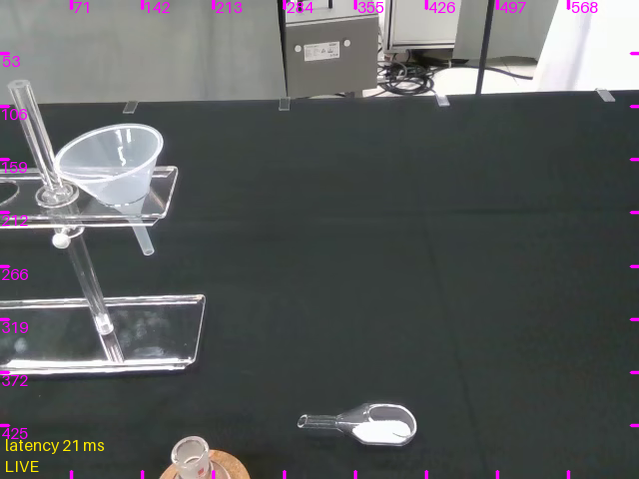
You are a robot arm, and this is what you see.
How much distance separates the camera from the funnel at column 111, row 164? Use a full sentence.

The funnel at column 111, row 164 sits 52.7 centimeters from the camera.

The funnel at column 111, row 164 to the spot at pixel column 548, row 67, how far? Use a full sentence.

The distance of the funnel at column 111, row 164 from the spot at pixel column 548, row 67 is about 136.9 centimeters.

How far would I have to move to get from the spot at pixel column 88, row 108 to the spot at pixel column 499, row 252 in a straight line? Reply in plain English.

Straight-line distance, the spot at pixel column 88, row 108 to the spot at pixel column 499, row 252: 70.9 centimeters.

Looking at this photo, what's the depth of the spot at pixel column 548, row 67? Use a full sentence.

The spot at pixel column 548, row 67 lies at roughly 159.4 centimeters from the camera.

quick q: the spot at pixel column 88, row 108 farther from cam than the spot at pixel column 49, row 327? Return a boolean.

True

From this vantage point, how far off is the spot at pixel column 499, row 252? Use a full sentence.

Seen from the camera, the spot at pixel column 499, row 252 lies at a depth of 74.8 centimeters.

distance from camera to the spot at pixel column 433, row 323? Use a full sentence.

The camera's distance to the spot at pixel column 433, row 323 comes out to 65.9 centimeters.

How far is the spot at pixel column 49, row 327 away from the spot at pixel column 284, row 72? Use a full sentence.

As the crow flies, the spot at pixel column 49, row 327 to the spot at pixel column 284, row 72 is 125.7 centimeters.

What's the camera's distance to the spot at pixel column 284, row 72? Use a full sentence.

From the lens, the spot at pixel column 284, row 72 is about 175.7 centimeters away.

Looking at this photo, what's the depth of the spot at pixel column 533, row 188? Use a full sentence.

The spot at pixel column 533, row 188 sits 85.3 centimeters from the camera.

